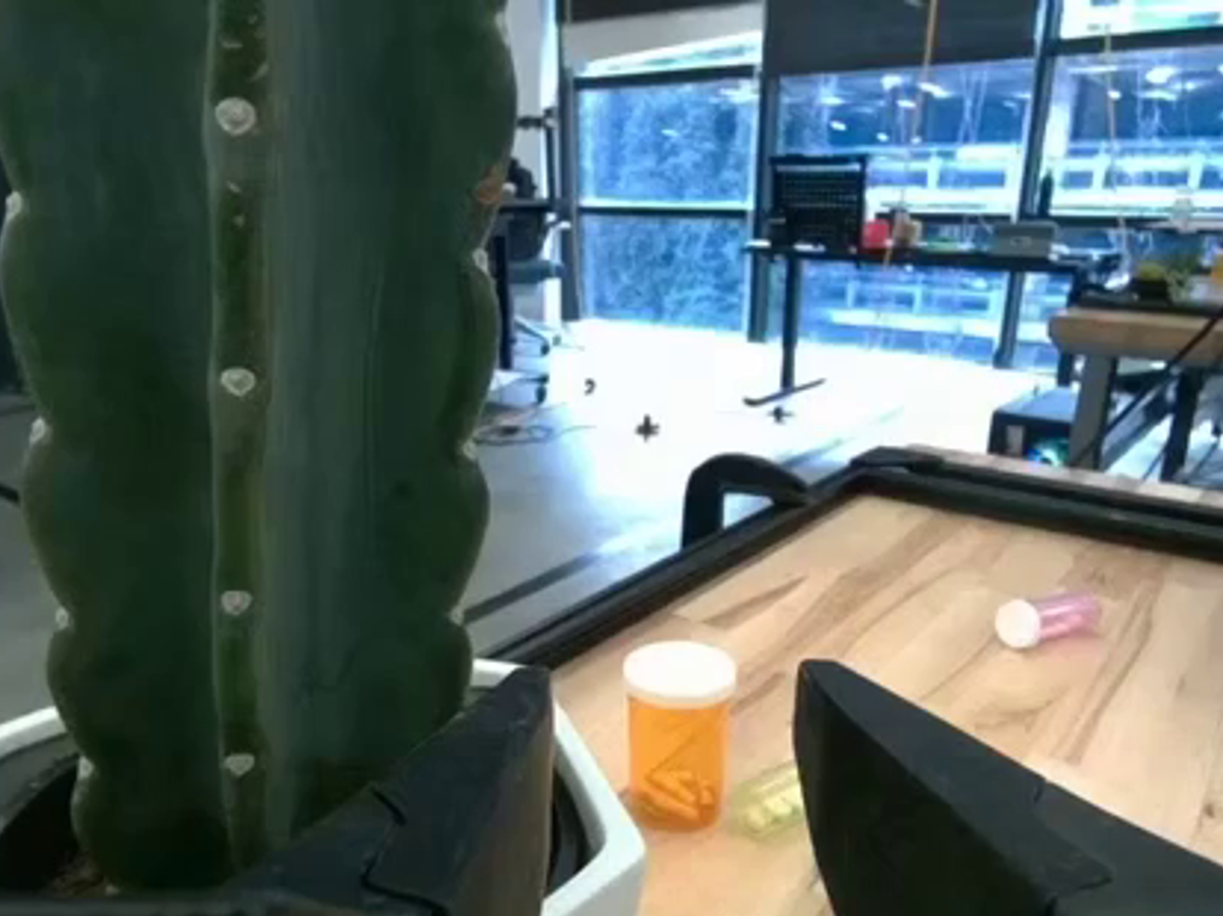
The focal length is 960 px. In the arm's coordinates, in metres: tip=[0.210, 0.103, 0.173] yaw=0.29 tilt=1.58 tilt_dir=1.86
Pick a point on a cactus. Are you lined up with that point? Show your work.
Cactus: pixel (255, 143)
Going straight down, the gripper lands: below the picture
Gap right in the picture ≈ -0.049 m
Gap up in the picture ≈ 0.021 m
Picture right, in the arm's axes = (cos(yaw), sin(yaw)) = (cos(0.29), sin(0.29)) = (0.958, 0.286)
Picture up, in the arm's axes = (-sin(yaw), cos(yaw)) = (-0.286, 0.958)
Move = gap right · picture right + gap up · picture up = -0.049 · (0.958, 0.286) + 0.021 · (-0.286, 0.958) = (-0.053, 0.006) m
New position = tip + move = (0.210, 0.103) + (-0.053, 0.006) = (0.157, 0.109) m
Length of the move = √((-0.053)² + 0.006²) = 0.053 m
Lined up (within 0.02 m)? 0.053 ≥ 0.02, so no
